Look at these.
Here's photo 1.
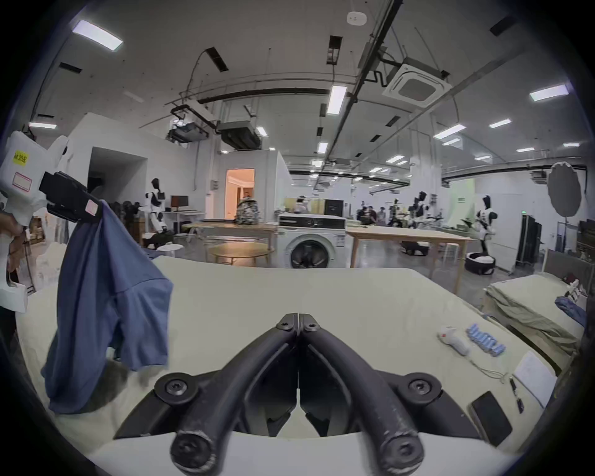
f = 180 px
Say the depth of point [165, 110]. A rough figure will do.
3.6 m
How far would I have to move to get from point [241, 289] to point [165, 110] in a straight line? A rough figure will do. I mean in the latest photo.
6.5 m
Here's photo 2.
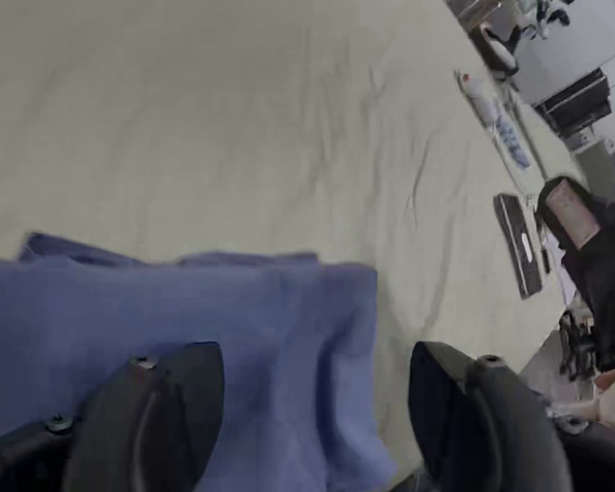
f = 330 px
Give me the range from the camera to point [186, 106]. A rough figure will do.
0.2 m
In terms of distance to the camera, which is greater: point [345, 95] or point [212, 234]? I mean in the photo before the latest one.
point [345, 95]
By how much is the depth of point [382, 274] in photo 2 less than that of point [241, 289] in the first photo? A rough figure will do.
0.4 m
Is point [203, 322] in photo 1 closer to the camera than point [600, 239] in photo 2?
no
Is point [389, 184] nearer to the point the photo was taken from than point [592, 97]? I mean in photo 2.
yes
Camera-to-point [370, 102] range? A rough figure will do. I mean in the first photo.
4.9 m
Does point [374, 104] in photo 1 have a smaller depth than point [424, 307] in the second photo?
no
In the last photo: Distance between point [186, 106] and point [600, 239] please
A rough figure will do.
0.3 m
